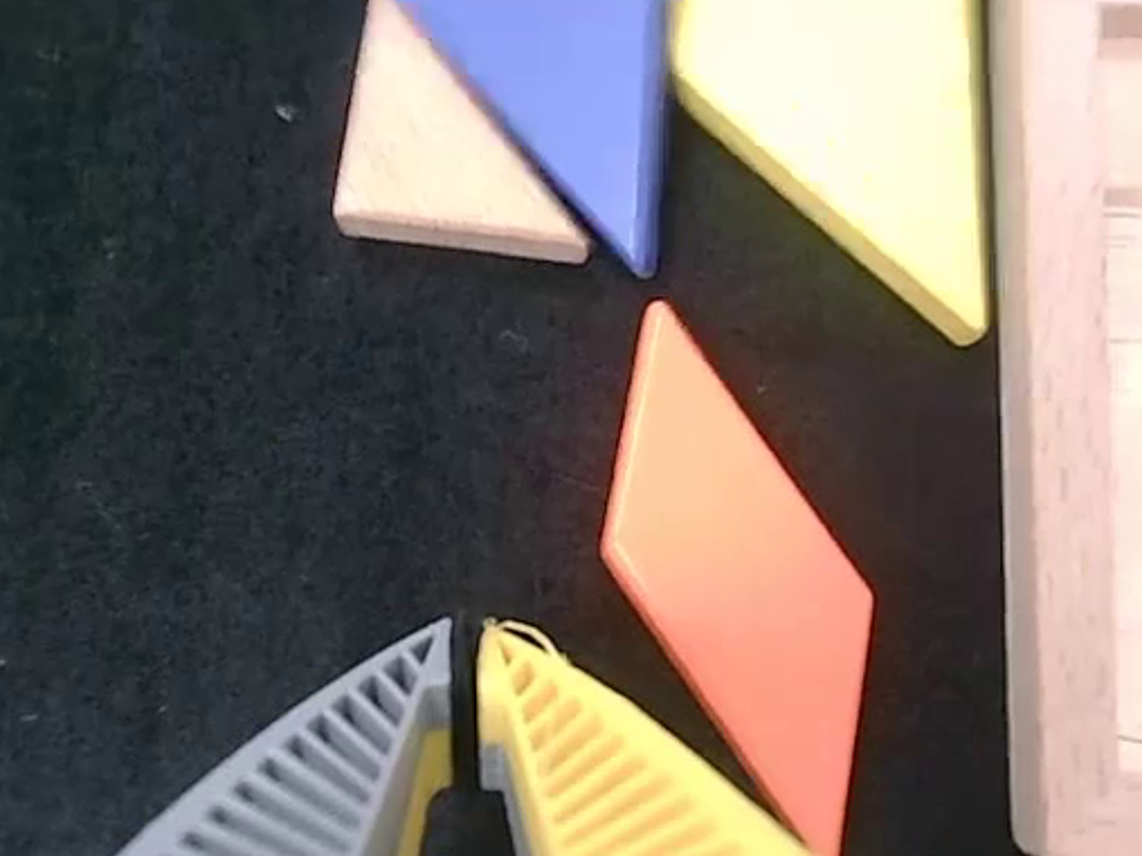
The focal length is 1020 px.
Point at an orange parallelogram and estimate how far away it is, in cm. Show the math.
Pixel: (742, 576)
Opposite edges: (662, 639), (825, 526)
Apparent size = √((825 - 662)² + (639 - 526)²) = 198 px
Real size ≈ 2.6 cm
Distance = focal length × real size / apparent size = 1020 × 2.6 / 198 = 13.4 cm
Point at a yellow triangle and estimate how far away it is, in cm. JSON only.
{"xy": [844, 102], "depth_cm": 14.3}
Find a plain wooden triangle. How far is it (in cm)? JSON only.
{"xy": [430, 180], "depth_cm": 14.0}
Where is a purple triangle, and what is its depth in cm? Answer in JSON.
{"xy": [563, 82], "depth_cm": 14.0}
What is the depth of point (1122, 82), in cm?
14.2
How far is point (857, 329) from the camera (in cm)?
14.1
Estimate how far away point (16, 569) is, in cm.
14.2
